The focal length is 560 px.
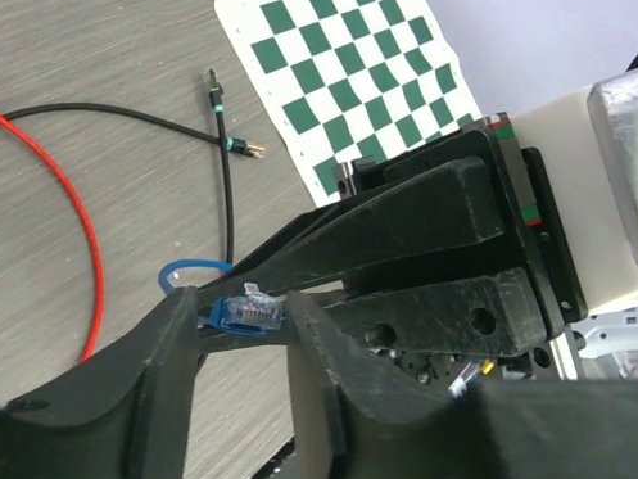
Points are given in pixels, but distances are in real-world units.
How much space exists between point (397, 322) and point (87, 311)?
34.4cm

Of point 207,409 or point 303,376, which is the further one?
point 207,409

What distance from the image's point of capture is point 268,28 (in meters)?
0.61

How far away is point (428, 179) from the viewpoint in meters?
0.16

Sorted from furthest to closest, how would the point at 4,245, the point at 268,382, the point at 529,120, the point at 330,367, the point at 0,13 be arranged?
the point at 268,382 > the point at 0,13 > the point at 4,245 > the point at 529,120 > the point at 330,367

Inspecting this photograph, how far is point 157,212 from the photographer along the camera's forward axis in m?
0.49

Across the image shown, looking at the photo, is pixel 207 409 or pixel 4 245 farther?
pixel 207 409

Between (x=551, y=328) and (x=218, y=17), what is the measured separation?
1.696 ft

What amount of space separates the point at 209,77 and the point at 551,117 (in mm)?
449

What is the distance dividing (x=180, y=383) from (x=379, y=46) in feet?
2.19

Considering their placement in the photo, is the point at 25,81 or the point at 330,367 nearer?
the point at 330,367

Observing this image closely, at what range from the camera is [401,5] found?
748mm

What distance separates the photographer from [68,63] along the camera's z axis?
0.47 meters

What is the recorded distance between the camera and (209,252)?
517 millimetres

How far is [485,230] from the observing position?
0.15 metres

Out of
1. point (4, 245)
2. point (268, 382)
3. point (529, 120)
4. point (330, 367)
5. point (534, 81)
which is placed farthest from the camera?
point (534, 81)

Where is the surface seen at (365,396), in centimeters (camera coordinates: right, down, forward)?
(0.6, 2.1, 7.6)

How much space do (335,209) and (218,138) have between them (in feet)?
1.17

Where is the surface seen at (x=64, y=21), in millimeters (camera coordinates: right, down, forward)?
(-229, -197, 469)

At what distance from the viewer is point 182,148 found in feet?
1.70

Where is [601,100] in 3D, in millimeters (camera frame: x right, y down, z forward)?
(63, -32, 134)

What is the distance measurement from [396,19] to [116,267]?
0.50m

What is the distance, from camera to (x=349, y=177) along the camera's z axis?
9.18 inches
